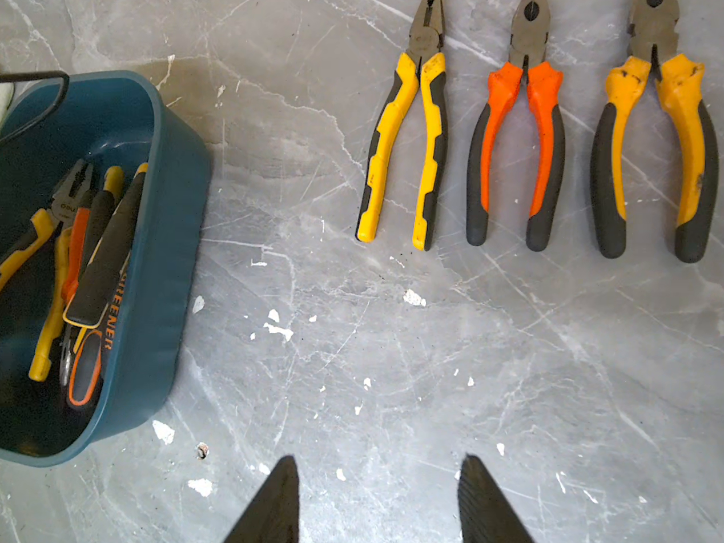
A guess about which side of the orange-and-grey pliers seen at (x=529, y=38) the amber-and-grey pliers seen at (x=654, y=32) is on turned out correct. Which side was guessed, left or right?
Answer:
right
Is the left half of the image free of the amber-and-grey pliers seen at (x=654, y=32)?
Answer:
yes
